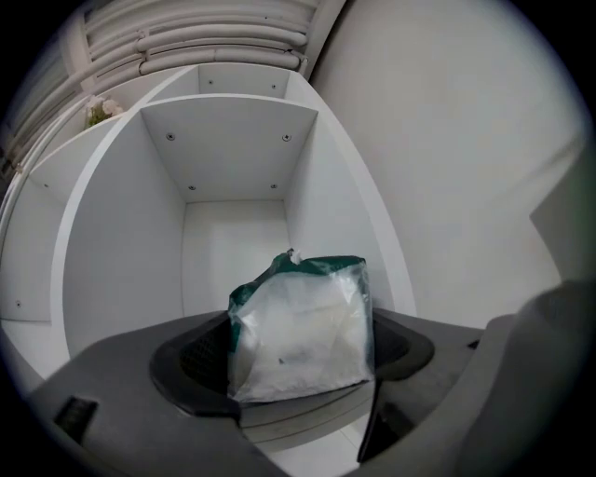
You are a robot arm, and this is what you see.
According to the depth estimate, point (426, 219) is 12 inches from the camera.
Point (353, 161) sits 6 inches from the camera.
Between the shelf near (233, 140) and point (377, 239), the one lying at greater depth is the shelf near (233, 140).
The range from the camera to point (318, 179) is 8 inches.
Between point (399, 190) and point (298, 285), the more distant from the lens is point (399, 190).
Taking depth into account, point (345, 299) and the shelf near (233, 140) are 10 inches apart.
